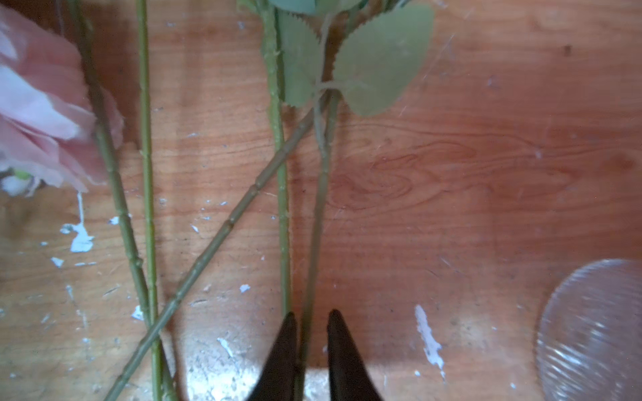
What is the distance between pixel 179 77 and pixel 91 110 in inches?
1.60

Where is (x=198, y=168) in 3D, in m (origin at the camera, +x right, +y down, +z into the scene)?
(-0.058, -0.012, 0.114)

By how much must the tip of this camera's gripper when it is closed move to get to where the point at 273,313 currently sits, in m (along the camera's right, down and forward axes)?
(-0.019, 0.004, 0.014)

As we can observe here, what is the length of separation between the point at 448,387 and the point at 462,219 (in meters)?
0.075

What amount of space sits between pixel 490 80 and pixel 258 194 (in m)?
0.135

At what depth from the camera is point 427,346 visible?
108 mm

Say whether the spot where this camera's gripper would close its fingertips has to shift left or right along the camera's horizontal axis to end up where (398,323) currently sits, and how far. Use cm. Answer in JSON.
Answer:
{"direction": "right", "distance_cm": 4.2}

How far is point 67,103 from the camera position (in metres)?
0.083

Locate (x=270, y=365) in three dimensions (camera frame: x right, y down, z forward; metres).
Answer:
(-0.013, 0.047, 0.066)

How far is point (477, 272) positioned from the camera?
11.2cm

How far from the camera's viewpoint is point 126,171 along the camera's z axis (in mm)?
113

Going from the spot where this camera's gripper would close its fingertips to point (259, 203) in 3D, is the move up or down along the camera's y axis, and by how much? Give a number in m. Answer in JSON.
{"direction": "up", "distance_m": 0.046}

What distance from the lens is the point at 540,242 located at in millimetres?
113

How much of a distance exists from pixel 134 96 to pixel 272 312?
0.125m

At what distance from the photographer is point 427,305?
110 millimetres

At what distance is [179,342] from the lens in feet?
0.351

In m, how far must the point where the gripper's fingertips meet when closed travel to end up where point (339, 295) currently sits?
0.021

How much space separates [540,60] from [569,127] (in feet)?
0.121

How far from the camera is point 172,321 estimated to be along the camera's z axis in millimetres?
108

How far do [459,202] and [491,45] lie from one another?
82 millimetres

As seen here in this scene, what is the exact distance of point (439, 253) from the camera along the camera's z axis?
4.41 inches

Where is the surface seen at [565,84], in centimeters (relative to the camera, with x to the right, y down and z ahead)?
(13.5, -5.5, 12.0)
